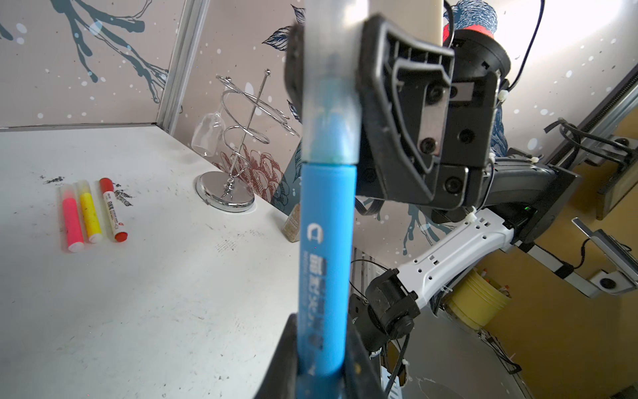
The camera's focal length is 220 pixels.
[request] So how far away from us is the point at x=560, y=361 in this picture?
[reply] approximately 625 mm
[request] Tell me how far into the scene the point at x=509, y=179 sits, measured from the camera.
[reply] approximately 280 mm
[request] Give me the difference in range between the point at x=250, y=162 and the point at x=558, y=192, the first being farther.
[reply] approximately 416 mm
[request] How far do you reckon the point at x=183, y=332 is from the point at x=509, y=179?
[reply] approximately 465 mm
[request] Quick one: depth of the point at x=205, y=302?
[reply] approximately 351 mm
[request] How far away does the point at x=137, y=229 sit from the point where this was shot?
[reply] approximately 388 mm
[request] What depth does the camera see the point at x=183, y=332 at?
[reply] approximately 305 mm
